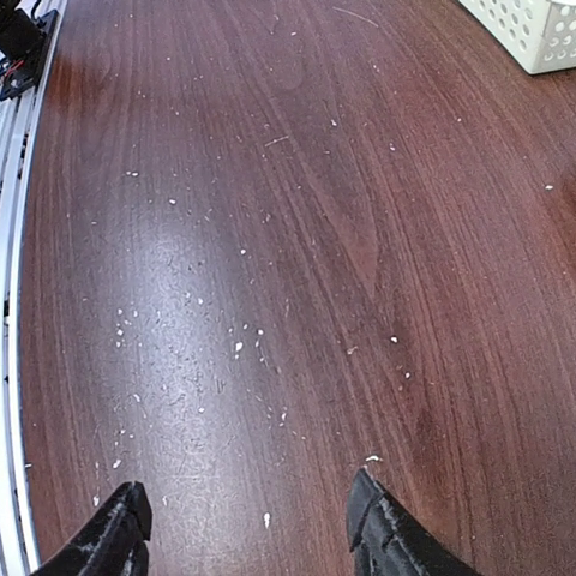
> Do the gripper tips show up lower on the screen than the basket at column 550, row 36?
yes
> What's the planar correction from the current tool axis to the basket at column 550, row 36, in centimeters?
right: 21.6 and up: 17.1
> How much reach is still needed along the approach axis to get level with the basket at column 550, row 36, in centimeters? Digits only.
18.5
